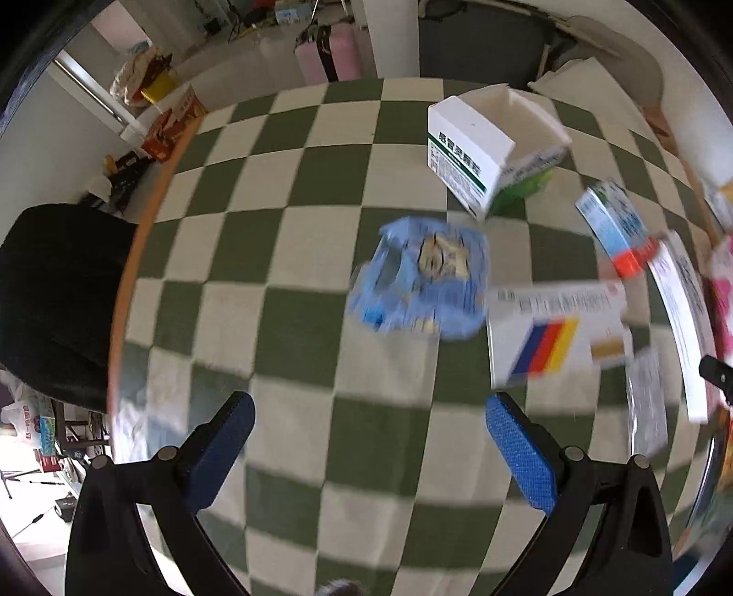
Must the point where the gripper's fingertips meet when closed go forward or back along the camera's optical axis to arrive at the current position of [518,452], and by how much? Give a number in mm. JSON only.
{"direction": "back", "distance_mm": 56}

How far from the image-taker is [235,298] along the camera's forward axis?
9.55 inches

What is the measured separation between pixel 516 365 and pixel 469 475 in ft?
0.309

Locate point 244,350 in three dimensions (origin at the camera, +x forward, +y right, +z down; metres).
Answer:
(0.231, -0.110, 0.034)

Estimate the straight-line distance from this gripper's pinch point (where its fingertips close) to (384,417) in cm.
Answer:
8.7

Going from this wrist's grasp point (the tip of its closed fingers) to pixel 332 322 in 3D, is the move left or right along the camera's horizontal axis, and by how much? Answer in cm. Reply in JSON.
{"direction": "left", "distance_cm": 2.9}

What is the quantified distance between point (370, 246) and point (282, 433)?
0.174m

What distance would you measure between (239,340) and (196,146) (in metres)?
0.319

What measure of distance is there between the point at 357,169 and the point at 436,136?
0.087 meters

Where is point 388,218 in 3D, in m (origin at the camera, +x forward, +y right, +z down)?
(0.234, 0.017, -0.081)

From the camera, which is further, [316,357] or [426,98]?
[426,98]

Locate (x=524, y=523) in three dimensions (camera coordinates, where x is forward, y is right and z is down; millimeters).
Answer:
(165, 136, 184)

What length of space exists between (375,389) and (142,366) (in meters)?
0.277

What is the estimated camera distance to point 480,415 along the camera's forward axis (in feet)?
0.634

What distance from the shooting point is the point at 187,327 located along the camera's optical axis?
246mm

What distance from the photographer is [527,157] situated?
0.153m

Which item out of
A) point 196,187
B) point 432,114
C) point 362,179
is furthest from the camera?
point 196,187

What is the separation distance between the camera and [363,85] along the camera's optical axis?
0.916 ft

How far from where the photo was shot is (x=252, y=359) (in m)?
0.229

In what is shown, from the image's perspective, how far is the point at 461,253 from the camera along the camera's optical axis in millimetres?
192

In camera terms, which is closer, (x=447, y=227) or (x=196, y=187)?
(x=447, y=227)

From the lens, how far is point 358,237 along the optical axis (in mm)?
235

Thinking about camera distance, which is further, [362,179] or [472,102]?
[362,179]

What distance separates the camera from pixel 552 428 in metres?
0.180

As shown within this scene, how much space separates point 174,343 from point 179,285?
0.209 feet

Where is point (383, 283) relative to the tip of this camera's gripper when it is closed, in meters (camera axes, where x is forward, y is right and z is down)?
(0.068, 0.010, -0.055)

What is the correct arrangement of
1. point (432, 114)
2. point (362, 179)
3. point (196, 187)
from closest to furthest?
point (432, 114)
point (362, 179)
point (196, 187)
